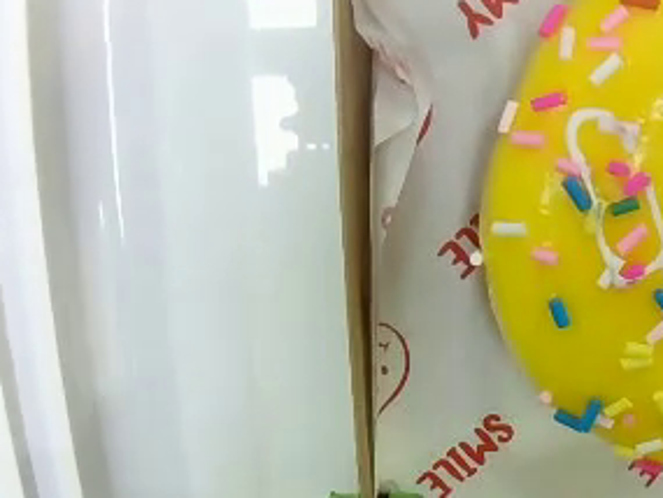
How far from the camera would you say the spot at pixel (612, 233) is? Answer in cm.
10.8 centimetres
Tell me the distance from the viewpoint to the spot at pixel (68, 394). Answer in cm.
13.3 centimetres
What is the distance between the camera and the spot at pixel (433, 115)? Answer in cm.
13.9 centimetres
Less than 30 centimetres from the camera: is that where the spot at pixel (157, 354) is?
yes
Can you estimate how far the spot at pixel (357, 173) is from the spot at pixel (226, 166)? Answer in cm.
2.9 centimetres
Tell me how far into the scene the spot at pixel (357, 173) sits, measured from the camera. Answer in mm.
123 millimetres
